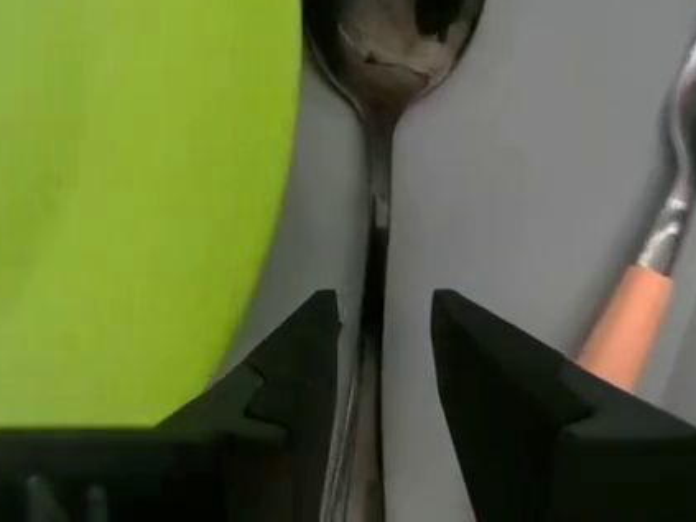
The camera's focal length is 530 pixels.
* **TCP correction for the orange-handled fork seen at [673, 211] (centimeters):** right by 7.1, then up by 1.3
* **gripper advance to level with the dark spoon seen at [390, 12] (centimeters):** 3.3
* **approach-axis distance from the fingertips to the orange-handled fork seen at [673, 211] (centimeters):** 2.6
